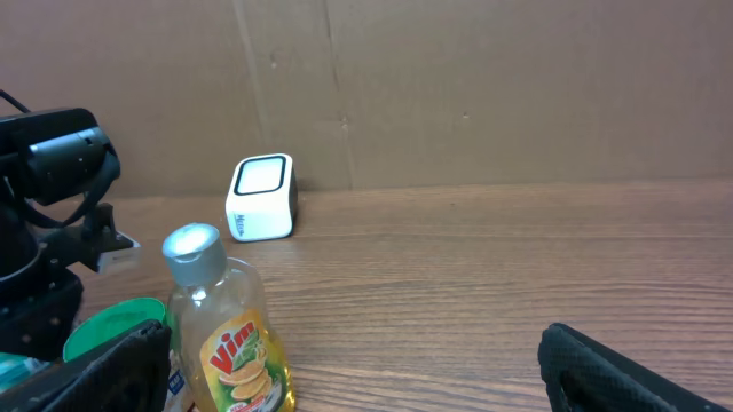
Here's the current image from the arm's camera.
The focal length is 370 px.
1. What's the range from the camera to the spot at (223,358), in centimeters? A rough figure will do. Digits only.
22
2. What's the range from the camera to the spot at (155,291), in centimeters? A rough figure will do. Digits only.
45
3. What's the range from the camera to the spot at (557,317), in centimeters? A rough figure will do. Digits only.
33
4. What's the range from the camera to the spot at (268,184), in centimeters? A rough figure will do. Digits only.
53
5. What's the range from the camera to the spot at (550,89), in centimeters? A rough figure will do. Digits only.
52
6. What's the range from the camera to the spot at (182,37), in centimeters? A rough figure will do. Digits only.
60
